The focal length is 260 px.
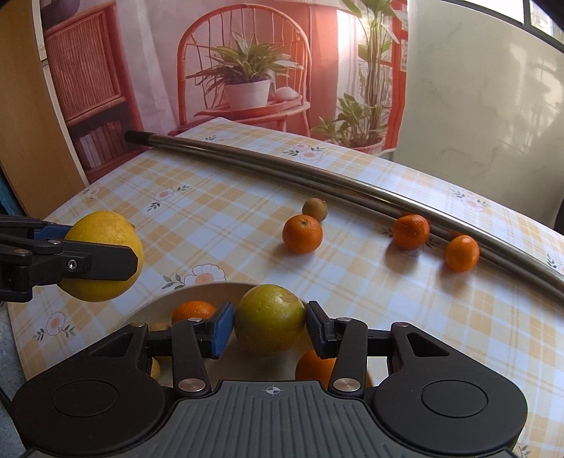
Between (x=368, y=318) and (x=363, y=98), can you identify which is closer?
(x=368, y=318)

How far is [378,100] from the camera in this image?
0.862m

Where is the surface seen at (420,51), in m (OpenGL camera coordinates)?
(0.678, 0.879, -0.792)

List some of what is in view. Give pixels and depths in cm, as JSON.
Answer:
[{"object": "long metal pole", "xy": [317, 176], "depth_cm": 31.0}, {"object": "small brownish-green fruit", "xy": [314, 210], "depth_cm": 26.7}, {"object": "pale bowl", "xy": [197, 292], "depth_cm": 19.6}, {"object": "tangerine", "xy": [302, 234], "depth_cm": 23.6}, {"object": "greenish-yellow fruit", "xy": [269, 319], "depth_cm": 12.7}]

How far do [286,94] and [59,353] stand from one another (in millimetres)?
834

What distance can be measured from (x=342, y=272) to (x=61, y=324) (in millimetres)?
290

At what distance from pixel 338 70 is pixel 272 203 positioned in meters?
0.723

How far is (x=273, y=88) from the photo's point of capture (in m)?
0.690

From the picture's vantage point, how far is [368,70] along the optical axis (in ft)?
2.498

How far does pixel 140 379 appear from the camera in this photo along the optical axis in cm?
5.4

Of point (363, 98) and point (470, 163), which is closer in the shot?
point (363, 98)

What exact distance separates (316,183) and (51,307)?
35.1 cm

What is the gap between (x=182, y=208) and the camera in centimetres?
32.1

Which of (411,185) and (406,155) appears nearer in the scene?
(411,185)

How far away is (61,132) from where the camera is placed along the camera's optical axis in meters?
0.765

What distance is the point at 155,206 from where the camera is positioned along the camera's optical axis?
330 mm

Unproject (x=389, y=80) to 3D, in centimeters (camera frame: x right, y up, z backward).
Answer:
(47.5, 65.8, -81.3)

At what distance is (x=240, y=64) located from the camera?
607mm
